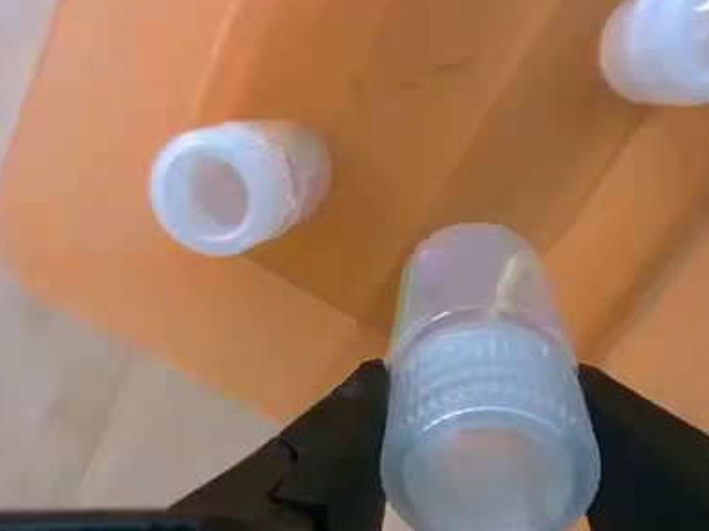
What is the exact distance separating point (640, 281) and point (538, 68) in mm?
81

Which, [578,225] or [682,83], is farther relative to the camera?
[578,225]

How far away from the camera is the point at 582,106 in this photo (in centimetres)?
18.8

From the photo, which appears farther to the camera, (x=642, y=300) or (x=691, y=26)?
(x=642, y=300)

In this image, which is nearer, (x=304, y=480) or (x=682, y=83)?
(x=304, y=480)

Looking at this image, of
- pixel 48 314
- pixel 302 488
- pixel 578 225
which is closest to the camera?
pixel 302 488

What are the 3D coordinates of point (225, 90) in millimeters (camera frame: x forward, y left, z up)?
(209, 42, 59)

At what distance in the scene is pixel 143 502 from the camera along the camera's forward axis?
26.0cm

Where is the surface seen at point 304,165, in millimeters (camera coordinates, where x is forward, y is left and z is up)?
(174, 14, 29)

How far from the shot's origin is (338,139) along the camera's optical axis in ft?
0.676

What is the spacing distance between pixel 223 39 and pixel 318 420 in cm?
15.9

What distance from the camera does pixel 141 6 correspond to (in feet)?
0.682

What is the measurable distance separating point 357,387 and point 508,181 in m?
0.125

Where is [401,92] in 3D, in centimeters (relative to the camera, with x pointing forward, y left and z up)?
(19.8, -1.6, 5.7)

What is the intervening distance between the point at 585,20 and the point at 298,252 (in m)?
0.123

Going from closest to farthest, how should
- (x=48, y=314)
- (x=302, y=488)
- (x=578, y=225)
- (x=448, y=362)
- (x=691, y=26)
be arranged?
(x=302, y=488), (x=448, y=362), (x=691, y=26), (x=578, y=225), (x=48, y=314)

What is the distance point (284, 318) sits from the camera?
226mm

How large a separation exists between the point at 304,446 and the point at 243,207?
0.090 m

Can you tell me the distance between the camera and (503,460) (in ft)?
0.271

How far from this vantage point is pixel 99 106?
21.9 centimetres

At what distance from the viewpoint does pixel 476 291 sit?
0.109 m

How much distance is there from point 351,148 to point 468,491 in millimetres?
143

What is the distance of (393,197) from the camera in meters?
0.207
